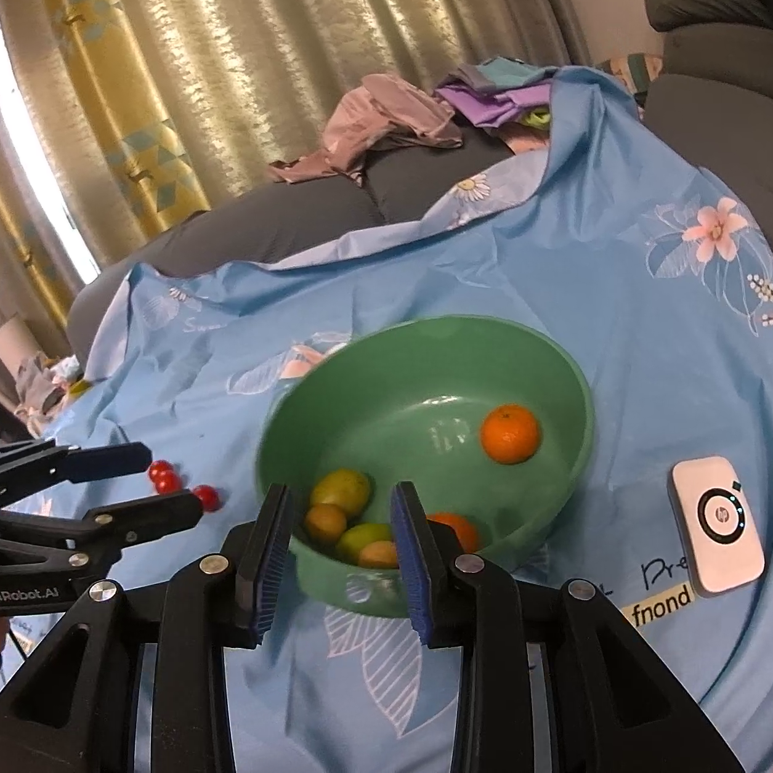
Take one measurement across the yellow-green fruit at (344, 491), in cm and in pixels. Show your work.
Real span ≈ 3.7 cm
Edge pixels: (318, 483), (369, 499)
Apparent span = √((369 − 318)² + (499 − 483)²) = 53 px
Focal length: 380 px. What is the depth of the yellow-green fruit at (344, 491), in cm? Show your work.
Depth = focal length × real span / apparent span = 380 × 3.7 / 53 = 26.5 cm
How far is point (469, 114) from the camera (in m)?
0.488
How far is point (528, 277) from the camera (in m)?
0.433
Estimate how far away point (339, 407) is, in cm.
30.0
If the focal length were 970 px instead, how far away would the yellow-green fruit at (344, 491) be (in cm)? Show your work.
Depth = focal length × real span / apparent span = 970 × 3.7 / 53 = 67.7 cm
